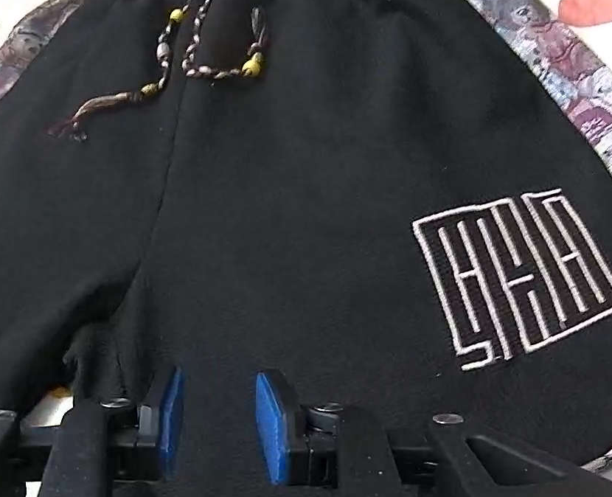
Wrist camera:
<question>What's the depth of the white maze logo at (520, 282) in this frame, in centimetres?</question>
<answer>24.0 cm</answer>
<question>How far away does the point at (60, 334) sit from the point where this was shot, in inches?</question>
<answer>11.0 in</answer>
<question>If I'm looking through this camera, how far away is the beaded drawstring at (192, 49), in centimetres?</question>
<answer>37.4 cm</answer>
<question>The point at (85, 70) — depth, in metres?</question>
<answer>0.417 m</answer>
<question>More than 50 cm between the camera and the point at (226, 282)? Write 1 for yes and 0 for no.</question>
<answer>0</answer>
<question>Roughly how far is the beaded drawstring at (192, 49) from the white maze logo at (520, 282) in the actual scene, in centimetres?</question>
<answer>27.6 cm</answer>
